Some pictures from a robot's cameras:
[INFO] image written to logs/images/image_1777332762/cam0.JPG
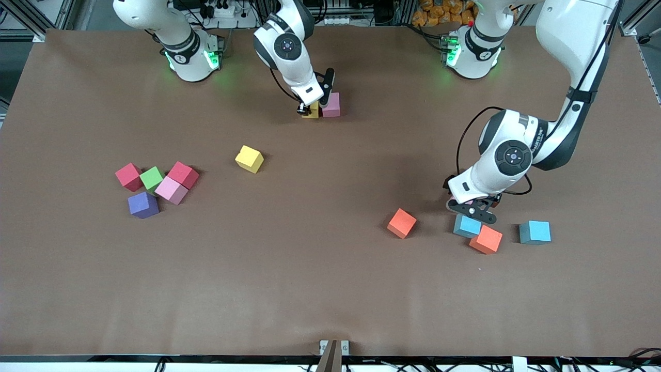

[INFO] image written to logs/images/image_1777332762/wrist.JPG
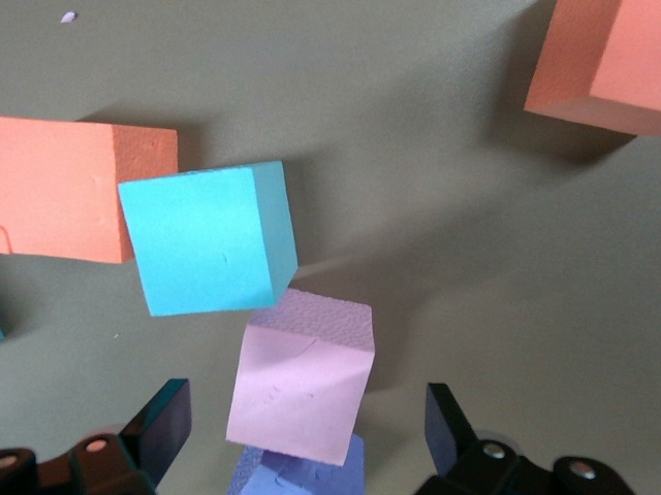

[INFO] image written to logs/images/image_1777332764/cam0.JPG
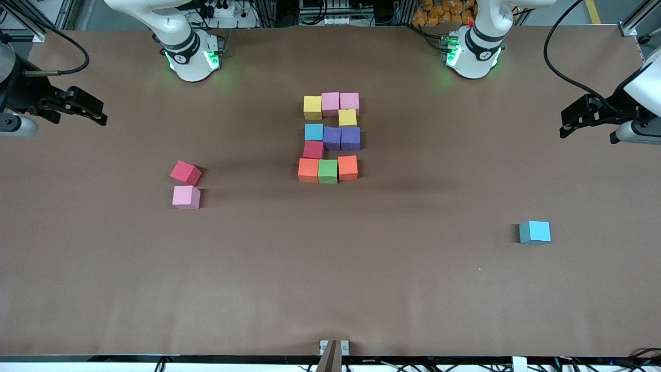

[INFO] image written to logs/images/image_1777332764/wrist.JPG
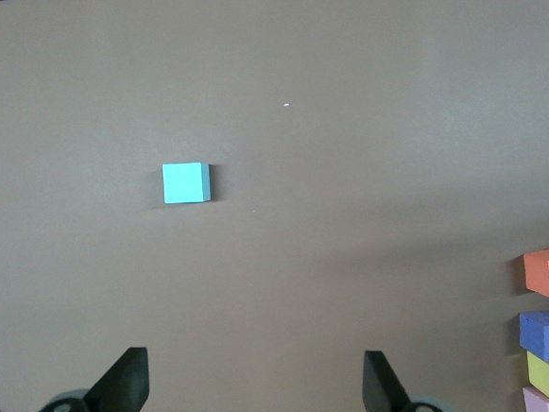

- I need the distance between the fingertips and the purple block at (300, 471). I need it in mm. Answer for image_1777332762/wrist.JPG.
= 71
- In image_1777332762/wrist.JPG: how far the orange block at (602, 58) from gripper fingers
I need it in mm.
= 173
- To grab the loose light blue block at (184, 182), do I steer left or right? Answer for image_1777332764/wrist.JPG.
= left
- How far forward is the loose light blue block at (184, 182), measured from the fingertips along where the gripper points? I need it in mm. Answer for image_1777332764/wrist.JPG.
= 395
